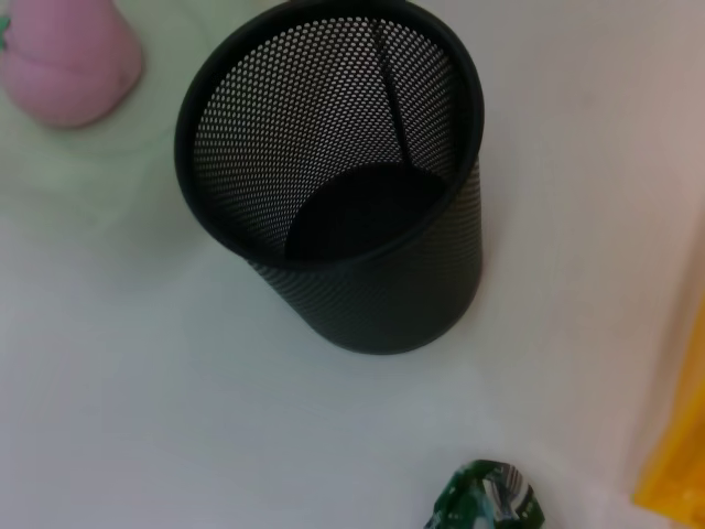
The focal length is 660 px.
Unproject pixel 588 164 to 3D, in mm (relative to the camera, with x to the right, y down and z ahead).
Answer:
(93, -41, 272)

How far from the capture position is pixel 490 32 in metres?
0.30

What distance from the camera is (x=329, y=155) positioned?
0.869 feet

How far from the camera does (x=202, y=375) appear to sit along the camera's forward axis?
0.888 ft

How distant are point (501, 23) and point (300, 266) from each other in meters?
0.19

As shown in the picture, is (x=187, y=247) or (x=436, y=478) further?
(x=187, y=247)

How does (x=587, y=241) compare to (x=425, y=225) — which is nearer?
(x=425, y=225)

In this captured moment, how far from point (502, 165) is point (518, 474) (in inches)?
4.85

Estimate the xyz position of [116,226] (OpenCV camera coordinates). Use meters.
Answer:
(-0.110, -0.018, 0.303)

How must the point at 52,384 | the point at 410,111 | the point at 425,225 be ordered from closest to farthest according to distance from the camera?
1. the point at 425,225
2. the point at 410,111
3. the point at 52,384

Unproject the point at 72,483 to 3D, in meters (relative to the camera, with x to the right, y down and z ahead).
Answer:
(-0.113, 0.085, 0.265)

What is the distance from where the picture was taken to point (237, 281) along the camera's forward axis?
283 mm

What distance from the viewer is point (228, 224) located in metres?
0.21

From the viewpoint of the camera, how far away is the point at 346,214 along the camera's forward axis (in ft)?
0.91

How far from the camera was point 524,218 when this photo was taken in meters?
0.27

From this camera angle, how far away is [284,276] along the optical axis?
174 mm

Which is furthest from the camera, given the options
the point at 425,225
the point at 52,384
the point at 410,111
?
the point at 52,384

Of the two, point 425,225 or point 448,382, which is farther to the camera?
point 448,382

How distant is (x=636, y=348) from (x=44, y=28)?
0.884 feet

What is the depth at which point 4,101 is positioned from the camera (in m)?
0.33

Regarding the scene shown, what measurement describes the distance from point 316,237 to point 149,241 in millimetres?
78

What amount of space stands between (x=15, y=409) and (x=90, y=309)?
0.165 ft

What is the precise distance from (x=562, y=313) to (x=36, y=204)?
0.787ft
